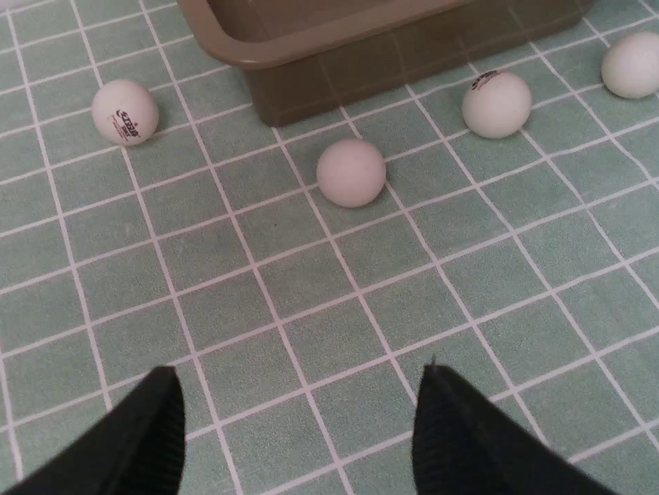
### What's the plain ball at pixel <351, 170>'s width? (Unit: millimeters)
39 millimeters

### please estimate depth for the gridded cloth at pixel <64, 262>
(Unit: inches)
14.1 inches

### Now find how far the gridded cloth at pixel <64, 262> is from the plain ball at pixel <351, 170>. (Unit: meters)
0.173 meters

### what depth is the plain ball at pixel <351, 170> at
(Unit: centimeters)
34.6 centimeters

